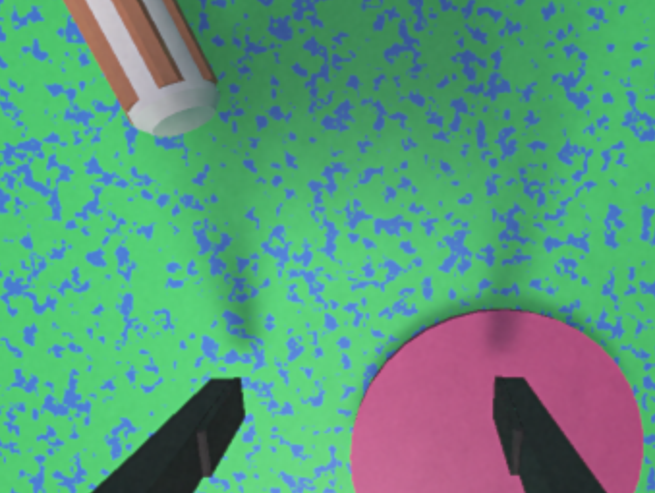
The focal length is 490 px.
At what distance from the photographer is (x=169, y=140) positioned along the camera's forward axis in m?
0.147

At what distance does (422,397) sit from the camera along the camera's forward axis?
0.448 feet

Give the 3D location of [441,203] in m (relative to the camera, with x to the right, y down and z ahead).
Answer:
(0.034, -0.012, 0.137)

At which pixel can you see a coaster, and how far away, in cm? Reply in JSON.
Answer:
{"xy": [453, 451], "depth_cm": 13.6}

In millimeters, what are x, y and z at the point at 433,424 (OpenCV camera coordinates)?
(32, 53, 136)

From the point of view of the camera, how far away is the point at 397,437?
0.453ft

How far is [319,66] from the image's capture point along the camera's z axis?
5.52 inches

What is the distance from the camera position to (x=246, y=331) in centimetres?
14.7

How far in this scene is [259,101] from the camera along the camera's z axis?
0.469 feet

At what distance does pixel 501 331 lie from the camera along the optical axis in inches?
5.22

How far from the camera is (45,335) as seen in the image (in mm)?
154
